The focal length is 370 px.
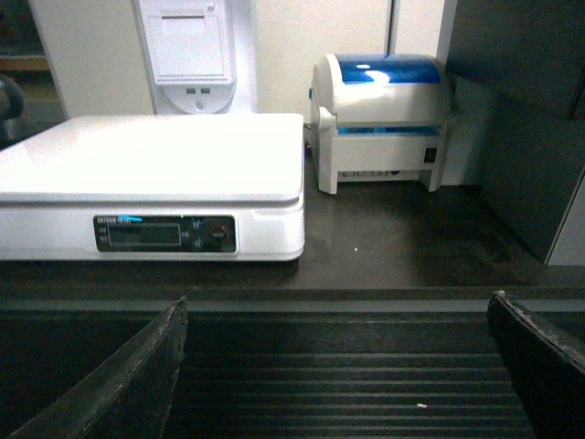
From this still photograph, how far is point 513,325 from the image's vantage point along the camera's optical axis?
0.290 ft

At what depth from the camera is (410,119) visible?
47.0 cm

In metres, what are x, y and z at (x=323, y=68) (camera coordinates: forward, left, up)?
(0.502, -0.033, 0.217)

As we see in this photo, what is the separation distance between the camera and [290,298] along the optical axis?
0.354 metres

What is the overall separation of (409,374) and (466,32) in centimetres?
38.6

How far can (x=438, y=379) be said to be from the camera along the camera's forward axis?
40.6 cm

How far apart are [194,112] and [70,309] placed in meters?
0.393

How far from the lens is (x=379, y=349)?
385mm

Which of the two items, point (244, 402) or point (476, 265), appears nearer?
point (476, 265)

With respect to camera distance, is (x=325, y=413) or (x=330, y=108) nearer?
(x=325, y=413)

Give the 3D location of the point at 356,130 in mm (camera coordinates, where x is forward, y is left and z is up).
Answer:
(482, -75, 127)

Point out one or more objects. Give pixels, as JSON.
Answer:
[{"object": "white scale", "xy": [151, 155]}, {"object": "dark panel", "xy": [521, 120]}]

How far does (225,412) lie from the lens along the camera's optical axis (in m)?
0.425

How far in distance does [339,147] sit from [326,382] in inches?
11.34

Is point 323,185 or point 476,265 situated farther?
point 323,185

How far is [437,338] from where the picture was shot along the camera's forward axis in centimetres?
38.0

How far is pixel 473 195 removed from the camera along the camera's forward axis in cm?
51.8

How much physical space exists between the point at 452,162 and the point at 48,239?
49.4 centimetres
